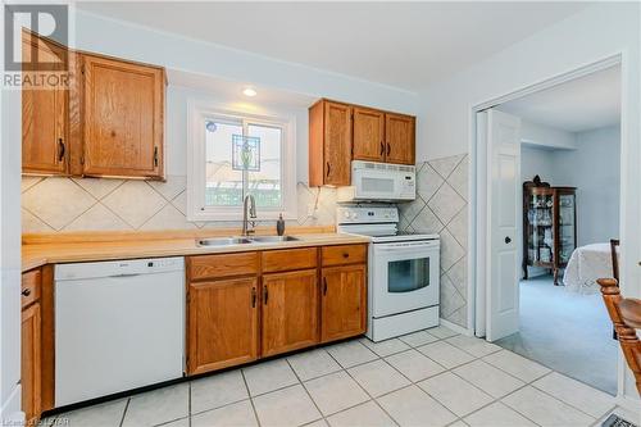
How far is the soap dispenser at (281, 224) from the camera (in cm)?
263.7
